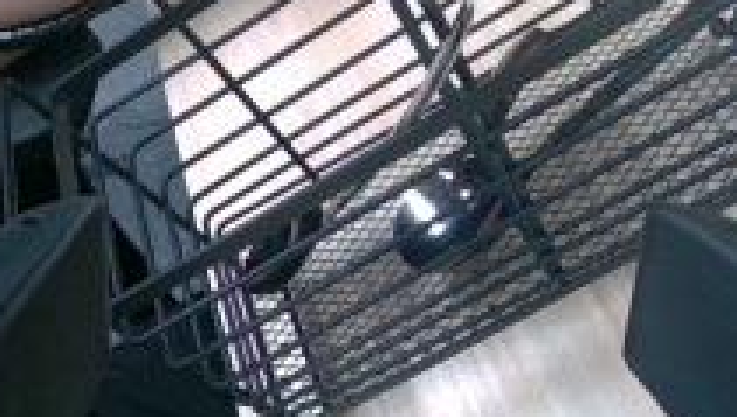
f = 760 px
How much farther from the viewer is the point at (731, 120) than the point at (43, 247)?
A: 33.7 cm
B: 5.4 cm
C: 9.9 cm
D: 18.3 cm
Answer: D
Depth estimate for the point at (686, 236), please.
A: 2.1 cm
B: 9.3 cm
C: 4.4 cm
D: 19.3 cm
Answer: B
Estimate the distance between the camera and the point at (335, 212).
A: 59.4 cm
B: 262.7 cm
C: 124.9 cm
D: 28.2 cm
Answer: D
